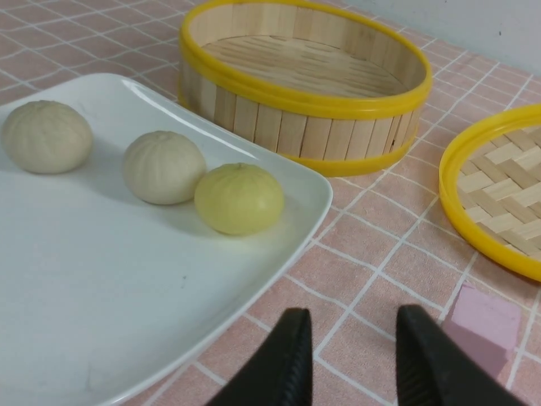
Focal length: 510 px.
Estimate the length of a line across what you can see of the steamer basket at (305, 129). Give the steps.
Real size ≈ 21.9 cm
Opposite edges: (183, 24), (417, 128)
Size in pixels = √((417 − 183)² + (128 − 24)²) = 256 px
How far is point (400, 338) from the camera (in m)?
0.108
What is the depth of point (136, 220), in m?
0.329
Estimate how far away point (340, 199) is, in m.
0.390
